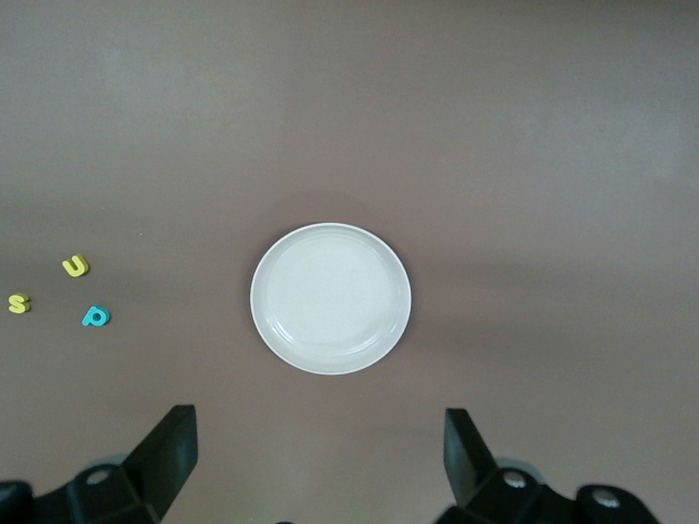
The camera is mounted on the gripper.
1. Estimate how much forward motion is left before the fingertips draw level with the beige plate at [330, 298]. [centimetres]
approximately 37.8 centimetres
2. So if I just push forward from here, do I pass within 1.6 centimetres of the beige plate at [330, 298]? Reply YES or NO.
NO
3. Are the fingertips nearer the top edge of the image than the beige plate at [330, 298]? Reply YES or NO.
NO
